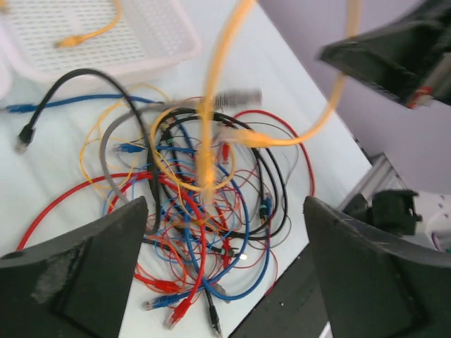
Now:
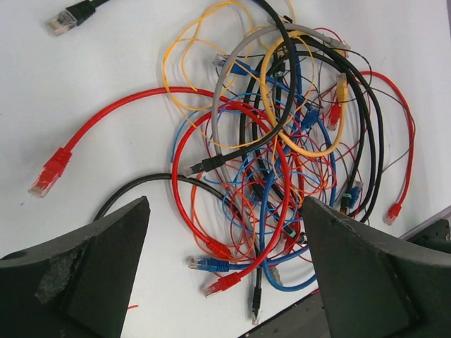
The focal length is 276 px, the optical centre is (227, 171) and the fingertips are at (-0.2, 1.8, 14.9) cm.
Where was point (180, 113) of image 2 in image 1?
[102, 195]
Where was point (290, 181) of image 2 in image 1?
[206, 213]
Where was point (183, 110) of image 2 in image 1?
[103, 192]
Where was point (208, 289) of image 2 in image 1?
[169, 322]
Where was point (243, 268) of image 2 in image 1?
[189, 294]
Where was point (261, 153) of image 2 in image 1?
[174, 201]
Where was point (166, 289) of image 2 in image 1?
[133, 335]
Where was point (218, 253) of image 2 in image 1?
[166, 290]
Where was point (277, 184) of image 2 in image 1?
[195, 219]
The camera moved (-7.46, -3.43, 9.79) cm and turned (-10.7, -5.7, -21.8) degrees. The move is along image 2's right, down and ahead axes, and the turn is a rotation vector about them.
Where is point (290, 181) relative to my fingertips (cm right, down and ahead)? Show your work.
Match in image 1: (206, 213)
Lens distortion: small
With the camera's turn undone = (206, 213) rotated by (10.7, 5.7, 21.8) degrees = (229, 157)
Shift in x = 229 - 290 = -61 px
Pixels from centre = 229 - 227 = 2 px
Depth = (focal length · move right - pixels from centre · move ahead) / shift = (276 · (-7.46) - 2 · 9.79) / (-61) = (-2058.96 - 19.58) / (-61) = -2078.54 / (-61) = 34.1 cm
Right of the camera = (x - centre x) · depth / focal length = (290 - 227) · 34.1 / 276 = 7.8 cm
Down from the camera = (y - centre y) · depth / focal length = (181 - 171) · 34.1 / 276 = 1.2 cm
Offset = (right, down, depth) - fingertips = (7.8, 1.2, 34.1) - (-0.2, 1.8, 14.9) = (8.0, -0.6, 19.2) cm
Would the fingertips close on that exact spot? no
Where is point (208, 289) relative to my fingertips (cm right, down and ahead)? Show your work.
Match in image 1: (169, 322)
Lens distortion: small
With the camera's turn undone = (169, 322) rotated by (10.7, 5.7, 21.8) degrees = (162, 236)
Shift in y = 236 - 289 = -53 px
Pixels from centre = 236 - 171 = 65 px
Depth = (focal length · move down - pixels from centre · move ahead) / shift = (276 · (-3.43) - 65 · 9.79) / (-53) = (-946.68 - 636.35) / (-53) = -1583.03 / (-53) = 29.9 cm
Right of the camera ≈ -2.1 cm
Down from the camera ≈ 12.9 cm
Offset = (right, down, depth) - fingertips = (-2.1, 12.9, 29.9) - (-0.2, 1.8, 14.9) = (-1.9, 11.1, 15.0) cm
Would the fingertips close on that exact spot? no
